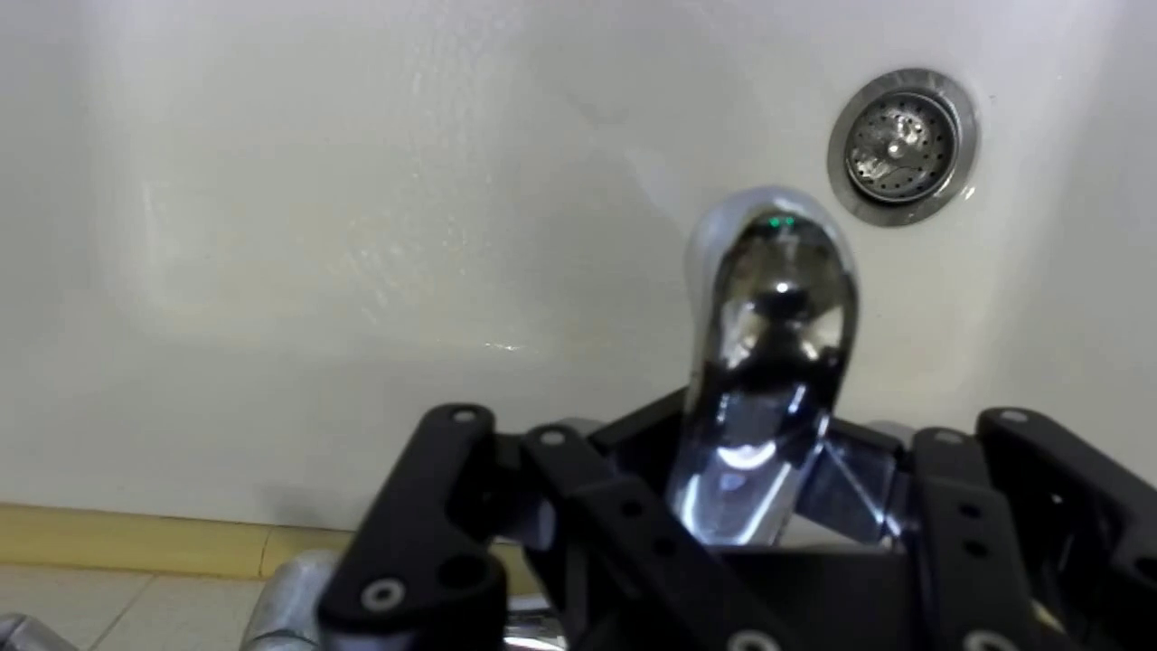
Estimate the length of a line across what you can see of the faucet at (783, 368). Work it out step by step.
True span ≈ 3.0 cm
Endpoints: (692, 362), (843, 373)
Span in pixels = √((843 − 692)² + (373 − 362)²) = 151 px
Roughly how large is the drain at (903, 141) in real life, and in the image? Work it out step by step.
True span ≈ 11.1 cm
Endpoints: (876, 224), (928, 71)
Span in pixels = √((928 − 876)² + (224 − 71)²) = 162 px
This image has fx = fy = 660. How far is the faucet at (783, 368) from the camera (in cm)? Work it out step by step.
Depth = focal length × true span ÷ span in pixels = 660 × 3.0 ÷ 151 = 13.1 cm
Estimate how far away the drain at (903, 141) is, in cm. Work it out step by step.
Depth = focal length × true span ÷ span in pixels = 660 × 11.1 ÷ 162 = 45.2 cm
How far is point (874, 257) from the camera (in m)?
0.507
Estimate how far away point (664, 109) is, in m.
0.463
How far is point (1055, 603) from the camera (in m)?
0.113
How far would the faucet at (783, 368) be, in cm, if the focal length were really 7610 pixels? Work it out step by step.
Depth = focal length × true span ÷ span in pixels = 7610 × 3.0 ÷ 151 = 151.2 cm
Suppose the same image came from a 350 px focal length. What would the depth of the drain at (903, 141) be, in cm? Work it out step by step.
Depth = focal length × true span ÷ span in pixels = 350 × 11.1 ÷ 162 = 24.0 cm
